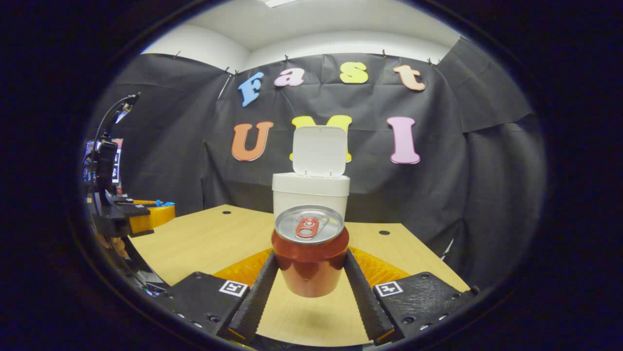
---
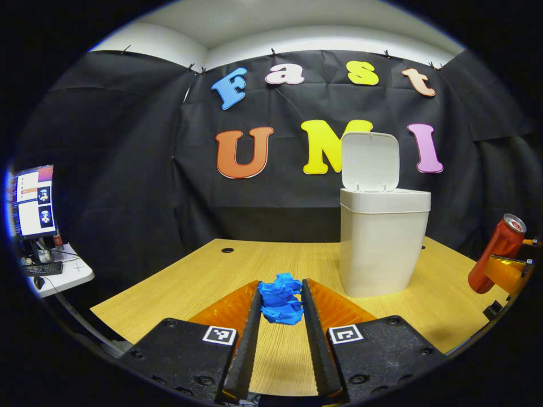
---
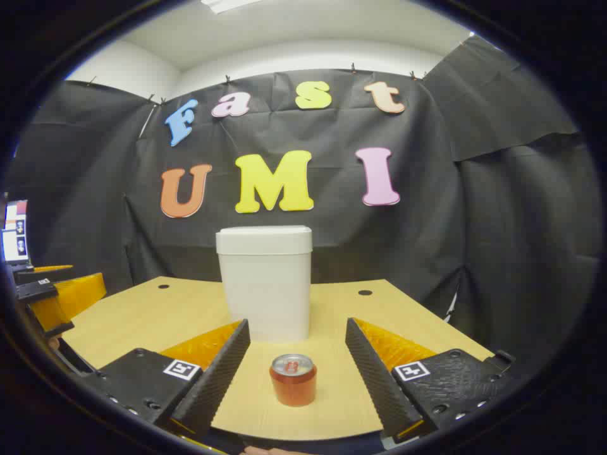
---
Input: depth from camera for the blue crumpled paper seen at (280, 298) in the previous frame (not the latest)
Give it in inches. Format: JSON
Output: {"estimate_in": 4.4}
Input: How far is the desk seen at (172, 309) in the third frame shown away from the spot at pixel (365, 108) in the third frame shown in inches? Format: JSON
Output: {"estimate_in": 51.5}
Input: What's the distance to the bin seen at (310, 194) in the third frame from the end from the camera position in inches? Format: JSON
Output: {"estimate_in": 14.8}
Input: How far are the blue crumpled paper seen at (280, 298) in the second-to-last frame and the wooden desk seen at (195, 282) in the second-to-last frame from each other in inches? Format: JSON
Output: {"estimate_in": 17.0}
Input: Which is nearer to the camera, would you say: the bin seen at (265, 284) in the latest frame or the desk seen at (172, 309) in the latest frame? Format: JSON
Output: {"estimate": "bin"}
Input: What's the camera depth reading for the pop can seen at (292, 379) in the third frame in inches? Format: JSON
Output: {"estimate_in": 7.7}
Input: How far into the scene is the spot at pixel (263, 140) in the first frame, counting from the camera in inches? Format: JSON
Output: {"estimate_in": 36.5}
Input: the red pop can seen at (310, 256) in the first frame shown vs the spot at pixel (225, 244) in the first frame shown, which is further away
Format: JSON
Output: {"estimate": "spot at pixel (225, 244) in the first frame shown"}
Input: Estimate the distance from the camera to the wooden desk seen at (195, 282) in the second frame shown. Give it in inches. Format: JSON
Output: {"estimate_in": 17.2}
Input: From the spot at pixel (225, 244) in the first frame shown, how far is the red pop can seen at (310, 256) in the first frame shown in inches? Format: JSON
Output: {"estimate_in": 21.2}
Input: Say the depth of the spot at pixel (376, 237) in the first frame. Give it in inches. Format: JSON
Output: {"estimate_in": 24.3}
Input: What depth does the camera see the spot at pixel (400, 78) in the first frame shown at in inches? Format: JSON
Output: {"estimate_in": 26.8}
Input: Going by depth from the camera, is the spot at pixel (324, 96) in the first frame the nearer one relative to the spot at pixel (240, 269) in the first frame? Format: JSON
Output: {"estimate": false}
